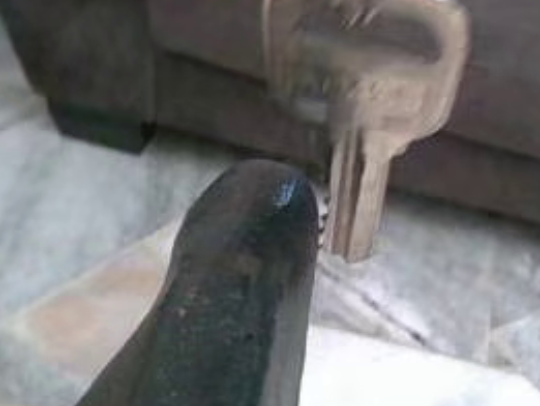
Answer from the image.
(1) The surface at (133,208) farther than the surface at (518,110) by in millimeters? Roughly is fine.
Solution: 226 mm
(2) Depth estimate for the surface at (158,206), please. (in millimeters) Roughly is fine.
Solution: 1123 mm
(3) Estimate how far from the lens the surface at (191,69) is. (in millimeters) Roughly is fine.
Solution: 1010 mm
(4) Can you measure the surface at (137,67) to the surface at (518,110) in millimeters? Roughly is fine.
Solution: 455 mm
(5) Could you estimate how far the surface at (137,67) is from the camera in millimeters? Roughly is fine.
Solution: 1036 mm
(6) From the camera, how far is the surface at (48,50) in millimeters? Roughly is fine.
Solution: 1067 mm
